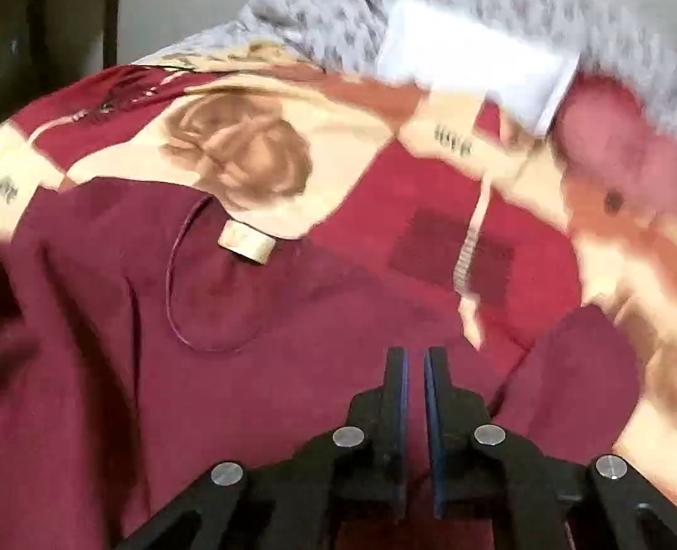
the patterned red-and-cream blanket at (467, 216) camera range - 39.2cm
